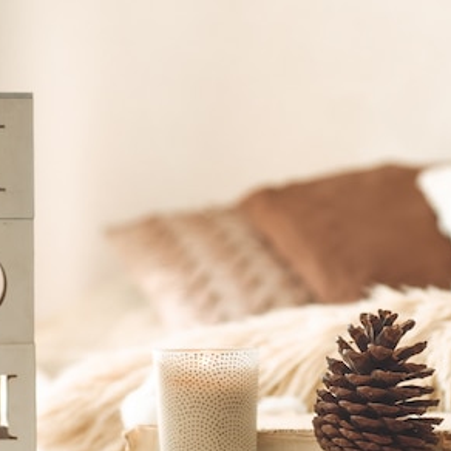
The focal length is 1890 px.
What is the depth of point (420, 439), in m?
1.23
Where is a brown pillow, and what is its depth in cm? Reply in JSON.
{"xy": [356, 232], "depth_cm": 208.2}
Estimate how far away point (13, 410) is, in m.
1.25
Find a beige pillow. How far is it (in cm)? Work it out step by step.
Location: (204, 266)
Edges: (110, 240), (311, 295)
Apparent size = √((311 − 110)² + (295 − 240)²) = 208 px
Physical size ≈ 23.5 cm
Depth = focal length × physical size ÷ apparent size = 1890 × 23.5 ÷ 208 = 213.5 cm
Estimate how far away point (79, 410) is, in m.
1.62
